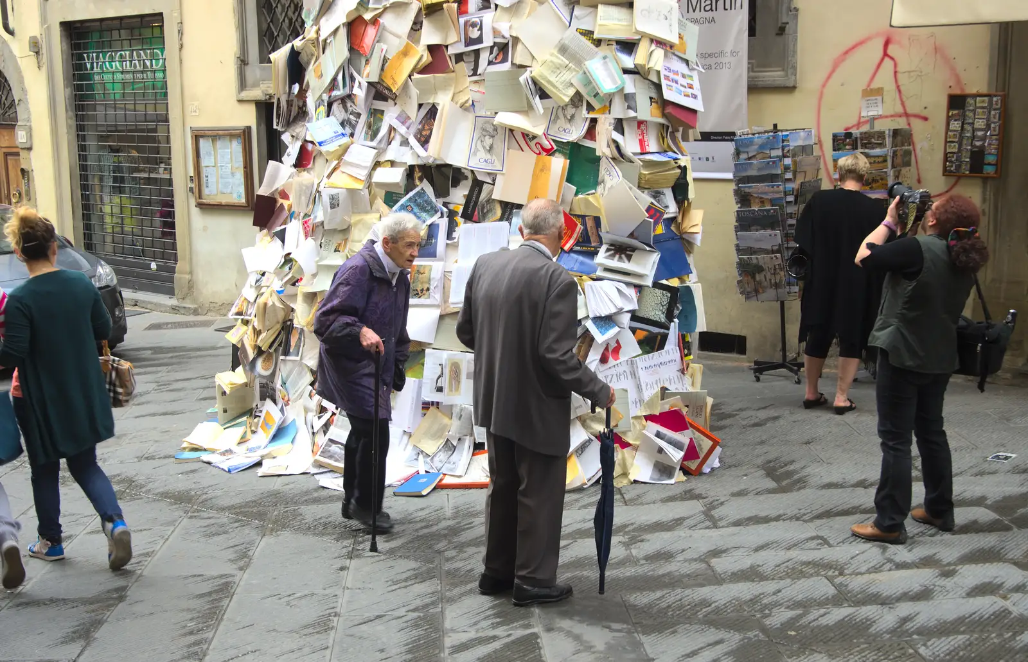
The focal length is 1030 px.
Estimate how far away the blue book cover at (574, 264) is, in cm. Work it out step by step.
Endpoints: (556, 262), (596, 264)
Real size ≈ 22.5 cm
Apparent size = √((596 - 556)² + (264 - 262)²) = 40 px
Depth = focal length × real size / apparent size = 1030 × 22.5 / 40 = 579.4 cm
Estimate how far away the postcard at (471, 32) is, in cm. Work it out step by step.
Endpoints: (449, 45), (492, 45)
Real size ≈ 24.4 cm
Apparent size = 492 - 449 = 43 px
Depth = focal length × real size / apparent size = 1030 × 24.4 / 43 = 584.5 cm
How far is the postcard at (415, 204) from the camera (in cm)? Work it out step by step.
Endpoints: (391, 213), (429, 184)
Real size ≈ 28.3 cm
Apparent size = √((429 - 391)² + (213 - 184)²) = 48 px
Depth = focal length × real size / apparent size = 1030 × 28.3 / 48 = 607.3 cm
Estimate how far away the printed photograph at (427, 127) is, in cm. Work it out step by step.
Endpoints: (435, 104), (423, 149)
Real size ≈ 27.6 cm
Apparent size = √((435 - 423)² + (149 - 104)²) = 47 px
Depth = focal length × real size / apparent size = 1030 × 27.6 / 47 = 604.9 cm
